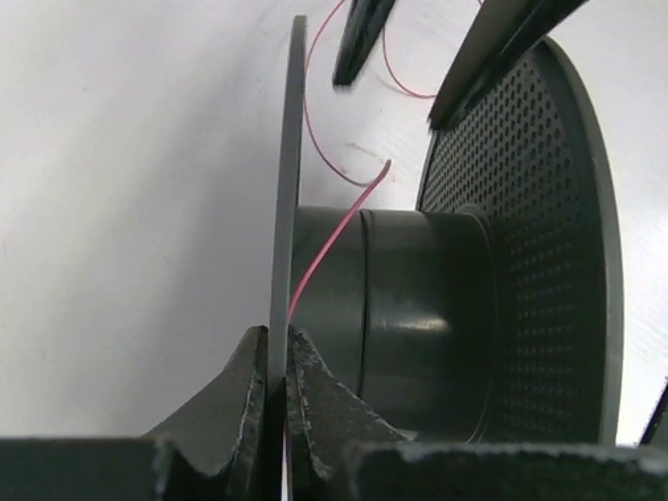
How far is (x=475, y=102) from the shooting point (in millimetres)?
154

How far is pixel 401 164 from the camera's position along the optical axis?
1.109ft

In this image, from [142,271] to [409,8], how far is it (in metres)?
0.224

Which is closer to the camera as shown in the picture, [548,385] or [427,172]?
[548,385]

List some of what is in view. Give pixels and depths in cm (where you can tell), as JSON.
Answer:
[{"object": "cable", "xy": [320, 257]}, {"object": "hub", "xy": [394, 298], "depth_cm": 16.8}]

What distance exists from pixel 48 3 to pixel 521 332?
295 mm

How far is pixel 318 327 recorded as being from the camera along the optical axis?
0.163m

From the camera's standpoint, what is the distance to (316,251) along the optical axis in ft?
0.561

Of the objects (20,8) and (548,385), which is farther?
(20,8)

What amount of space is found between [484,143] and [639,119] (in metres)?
0.257

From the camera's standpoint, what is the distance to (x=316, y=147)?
1.069 ft

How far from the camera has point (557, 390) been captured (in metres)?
0.137

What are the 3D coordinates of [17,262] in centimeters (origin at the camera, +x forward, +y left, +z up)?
(27.5, 15.8, -0.6)

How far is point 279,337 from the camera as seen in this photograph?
0.368ft

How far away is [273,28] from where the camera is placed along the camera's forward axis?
13.09 inches

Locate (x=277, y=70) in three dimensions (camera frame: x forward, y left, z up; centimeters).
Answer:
(32.9, 3.3, 10.2)

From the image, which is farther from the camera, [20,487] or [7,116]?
[7,116]

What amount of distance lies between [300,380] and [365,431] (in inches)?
0.92
